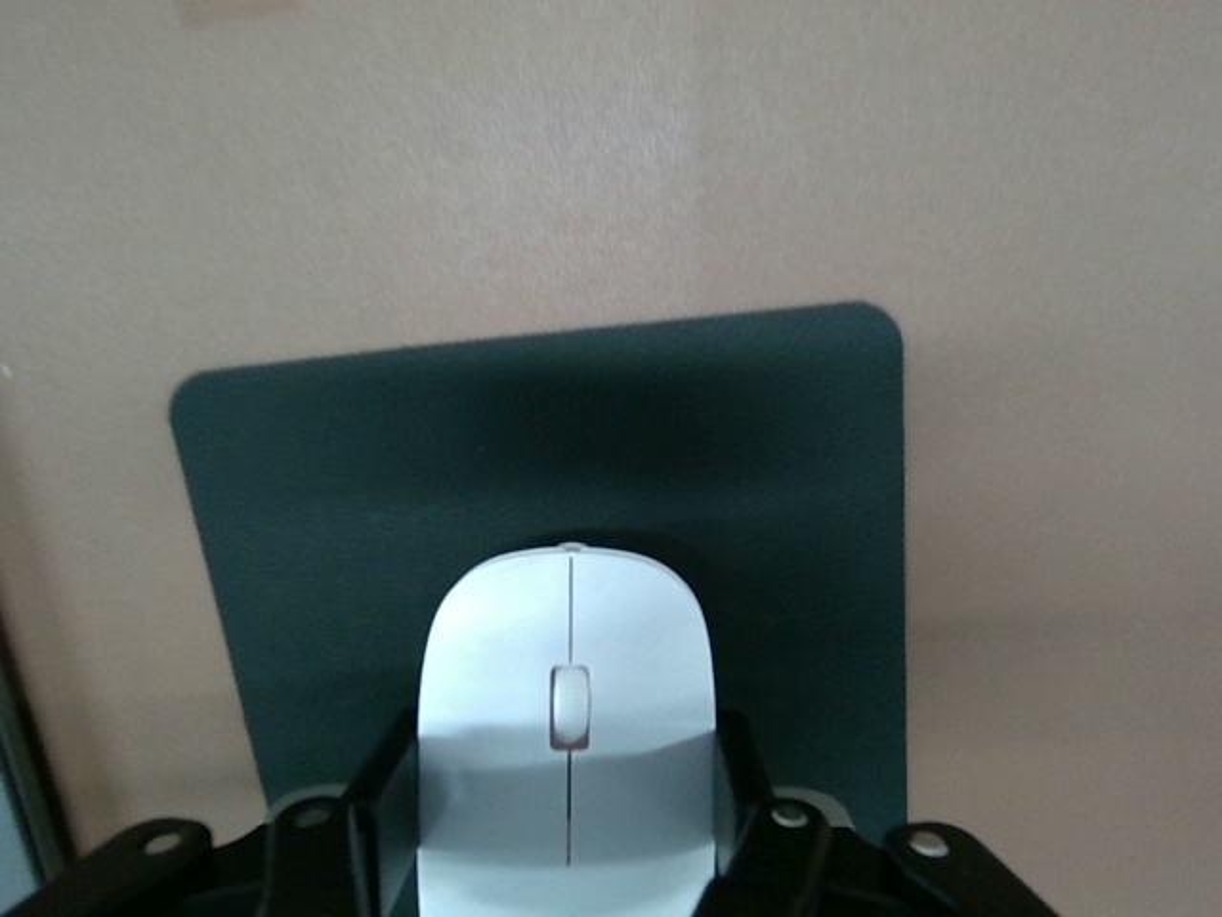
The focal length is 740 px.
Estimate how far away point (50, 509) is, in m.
0.168
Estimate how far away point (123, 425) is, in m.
0.164
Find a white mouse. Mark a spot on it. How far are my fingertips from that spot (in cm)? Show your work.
Where the fingertips would meet: pixel (570, 746), depth: about 16.4 cm
White mouse: pixel (566, 726), depth: about 14.6 cm
Ahead = object depth - fingertip depth = 14.6 - 16.4 = -1.8 cm
Right of the fingertips: about 0.0 cm
Down from the fingertips: about -1.1 cm
Distance = sqrt(ahead^2 + right^2 + down^2) = sqrt((-1.8)^2 + 0.0^2 + (-1.1)^2) = 2.1 cm
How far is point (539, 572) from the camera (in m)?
0.153
